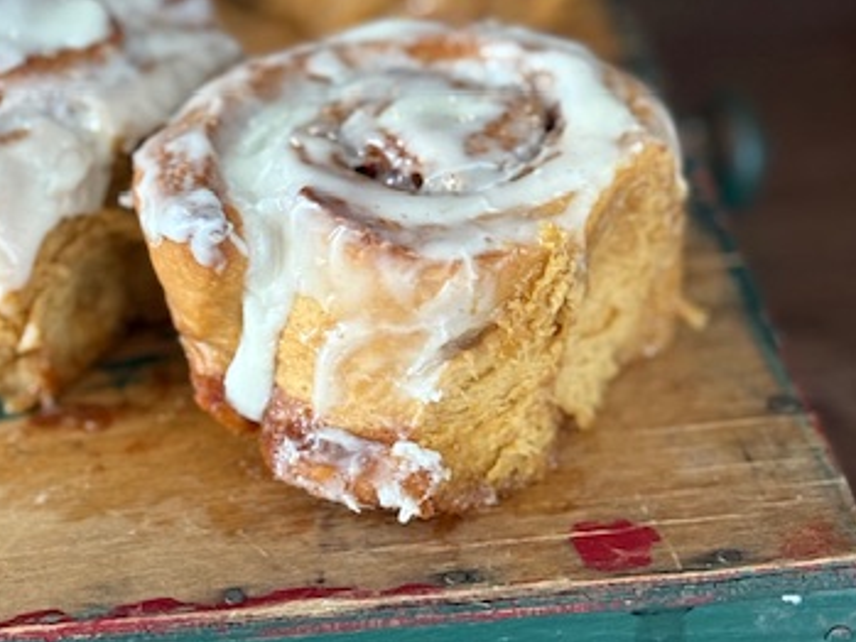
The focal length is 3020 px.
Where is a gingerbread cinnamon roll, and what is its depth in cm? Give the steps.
Location: (415, 253)
Edge pixels: (170, 292), (680, 209)
Apparent size = sqrt((680 - 170)^2 + (292 - 209)^2) = 517 px
Real size ≈ 8.0 cm
Depth = focal length * real size / apparent size = 3020 * 8.0 / 517 = 46.7 cm
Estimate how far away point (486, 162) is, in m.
0.475
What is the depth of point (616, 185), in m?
0.472
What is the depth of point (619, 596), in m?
0.450
